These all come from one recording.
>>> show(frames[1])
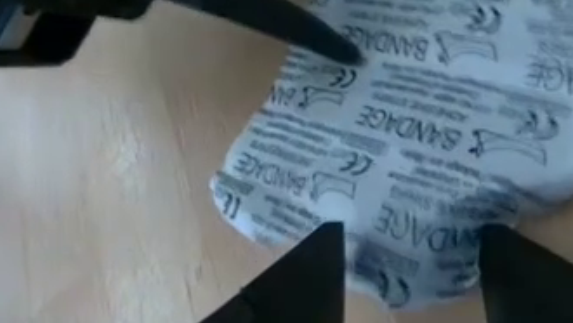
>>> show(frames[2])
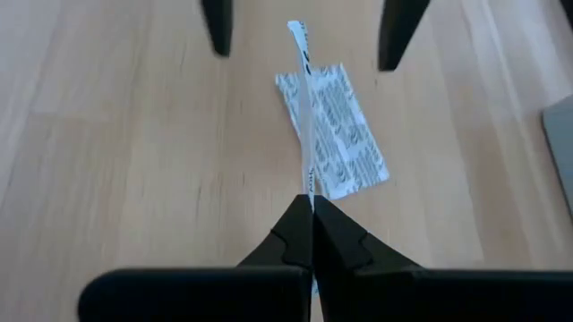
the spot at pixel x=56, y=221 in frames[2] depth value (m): 0.131
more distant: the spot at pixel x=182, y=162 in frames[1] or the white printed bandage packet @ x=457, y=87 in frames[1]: spot at pixel x=182, y=162 in frames[1]
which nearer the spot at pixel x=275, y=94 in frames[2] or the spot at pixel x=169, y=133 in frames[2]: spot at pixel x=169, y=133 in frames[2]
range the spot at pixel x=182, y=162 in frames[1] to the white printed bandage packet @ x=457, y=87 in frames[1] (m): 0.085
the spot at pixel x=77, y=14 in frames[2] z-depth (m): 0.164
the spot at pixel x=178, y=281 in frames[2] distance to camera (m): 0.033
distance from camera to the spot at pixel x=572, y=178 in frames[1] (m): 0.082
